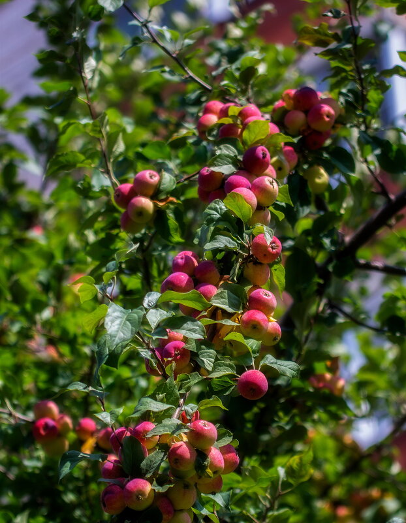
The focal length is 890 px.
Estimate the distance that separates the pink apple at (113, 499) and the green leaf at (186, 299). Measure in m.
0.25 meters
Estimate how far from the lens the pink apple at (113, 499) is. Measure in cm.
103 centimeters
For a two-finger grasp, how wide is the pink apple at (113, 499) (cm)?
3 centimeters
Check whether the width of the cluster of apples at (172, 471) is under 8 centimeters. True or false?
False
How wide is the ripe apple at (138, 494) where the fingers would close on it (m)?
0.04 meters
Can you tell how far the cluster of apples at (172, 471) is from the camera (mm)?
1032 millimeters
